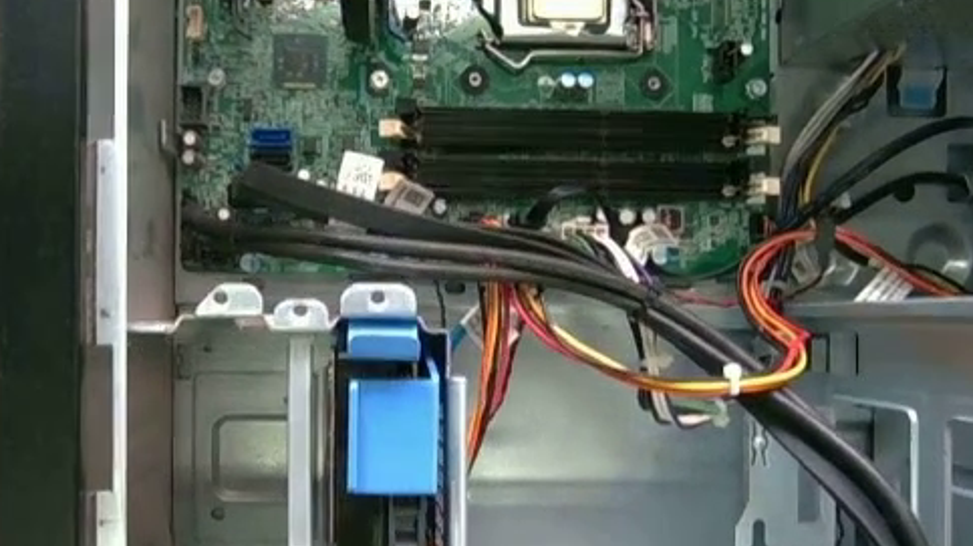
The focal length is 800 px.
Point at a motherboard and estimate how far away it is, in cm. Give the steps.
Pixel: (446, 21)
Edge pixels: (180, 49), (768, 49)
Apparent span = 768 - 180 = 588 px
Actual span ≈ 24.4 cm
Distance from the camera = focal length × actual span / apparent span = 800 × 24.4 / 588 = 33.2 cm
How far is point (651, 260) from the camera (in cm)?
32.3
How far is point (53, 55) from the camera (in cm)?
16.4
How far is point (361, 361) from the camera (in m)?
0.186
